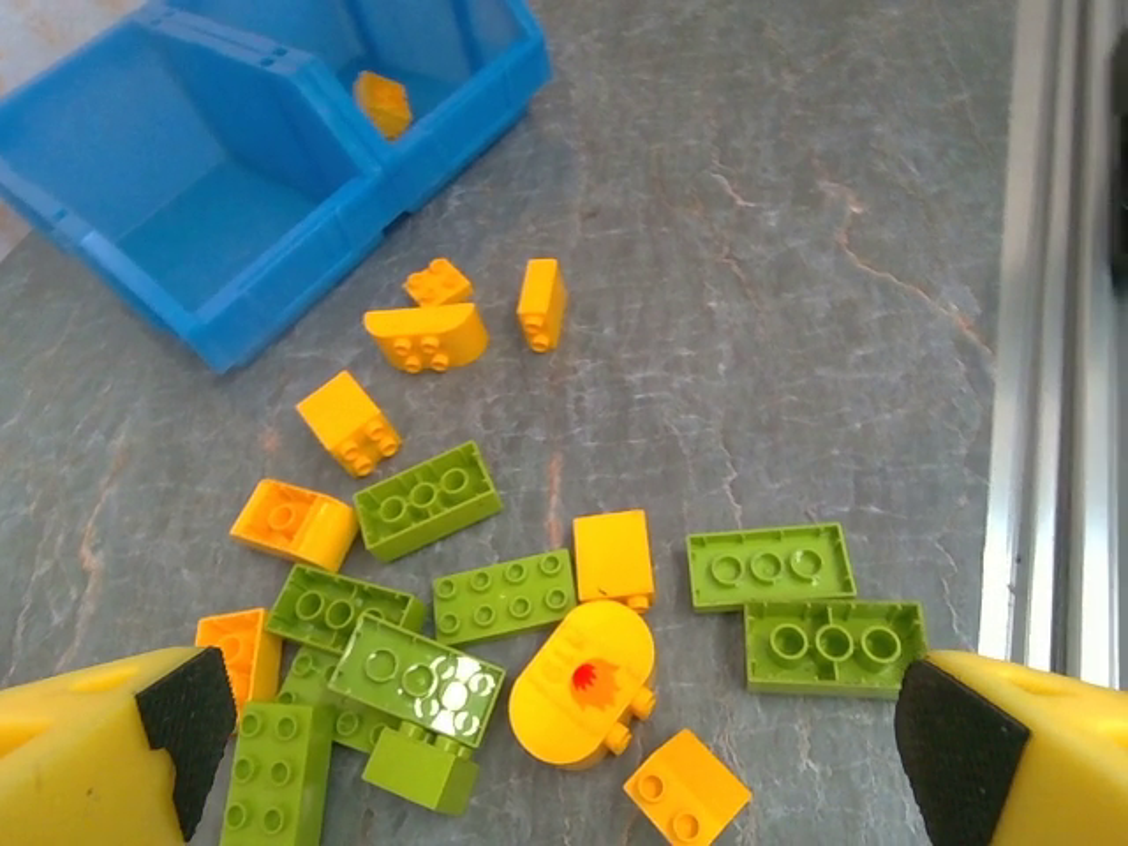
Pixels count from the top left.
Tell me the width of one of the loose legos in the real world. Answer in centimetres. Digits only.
3.1
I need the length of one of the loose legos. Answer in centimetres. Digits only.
6.3
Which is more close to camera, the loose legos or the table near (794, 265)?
loose legos
